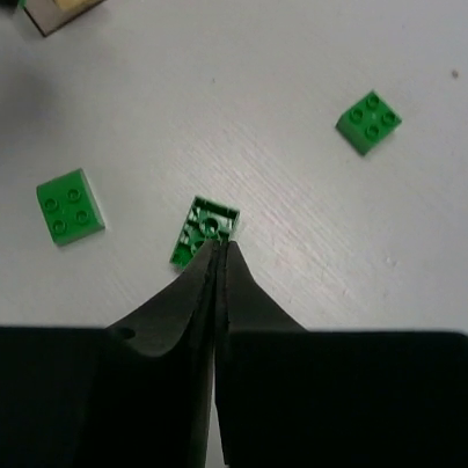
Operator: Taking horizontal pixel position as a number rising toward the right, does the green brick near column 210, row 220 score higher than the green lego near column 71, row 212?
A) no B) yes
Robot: B
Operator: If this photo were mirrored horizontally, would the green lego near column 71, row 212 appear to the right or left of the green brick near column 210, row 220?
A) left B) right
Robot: B
